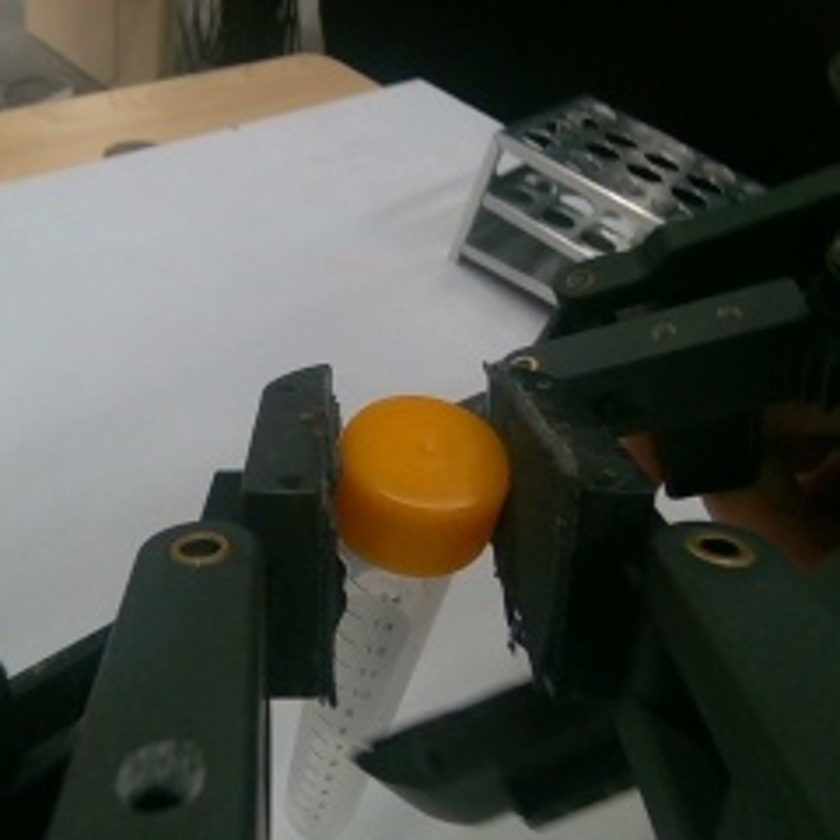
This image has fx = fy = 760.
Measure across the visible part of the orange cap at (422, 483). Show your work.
True size ≈ 2.3 cm
Edge pixels: (416, 576), (429, 401)
Apparent size = √((429 − 416)² + (576 − 401)²) = 175 px
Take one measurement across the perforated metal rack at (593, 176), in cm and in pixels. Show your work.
True size ≈ 12.4 cm
Edge pixels: (458, 252), (671, 139)
Apparent size = √((671 − 458)² + (252 − 139)²) = 241 px
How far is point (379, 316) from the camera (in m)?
0.359
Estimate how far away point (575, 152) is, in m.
0.362
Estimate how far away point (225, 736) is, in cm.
5.0
